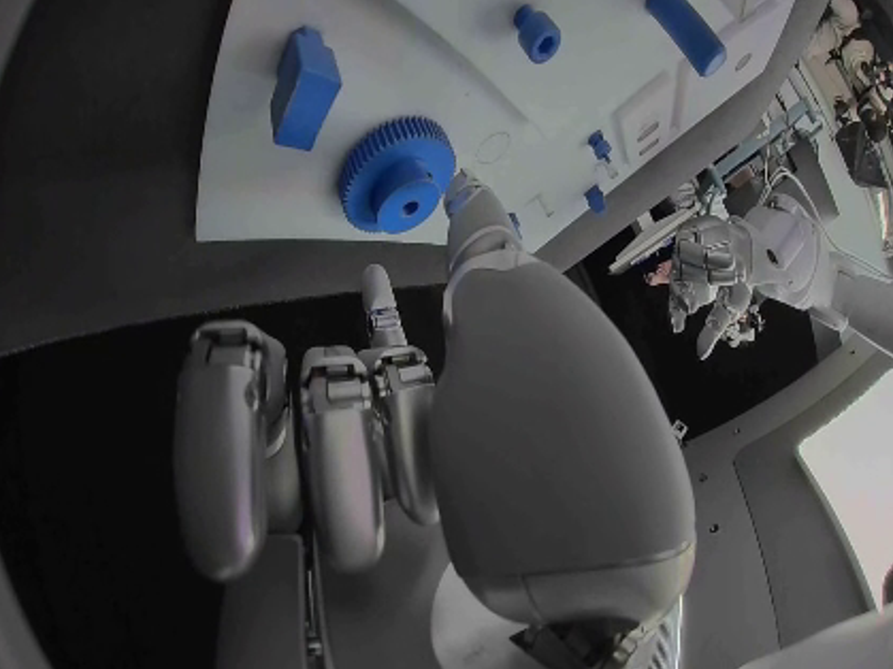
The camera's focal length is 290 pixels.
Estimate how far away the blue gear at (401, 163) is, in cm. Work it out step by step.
True size ~ 5.6 cm
Opposite edges: (368, 231), (424, 118)
Size in pixels = sqrt((424 - 368)**2 + (231 - 118)**2) = 126 px
Distance = focal length * true size / size in pixels = 290 * 5.6 / 126 = 12.9 cm
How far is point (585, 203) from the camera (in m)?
0.326
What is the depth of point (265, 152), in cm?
8.9
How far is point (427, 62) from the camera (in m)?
0.093
